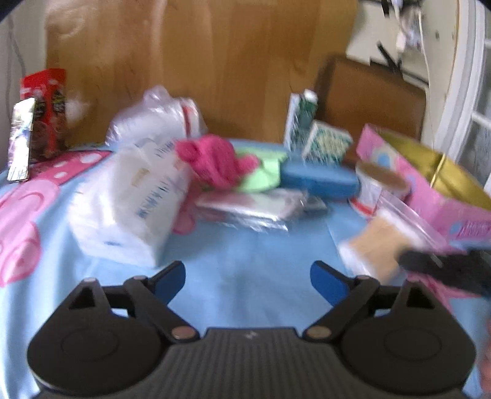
Pushing the white tissue pack to the pink fluffy cloth at pixel (210, 155) moves it, in depth from the camera, farther
Measured against the white tissue pack, the pink fluffy cloth at pixel (210, 155) falls to the right in the image.
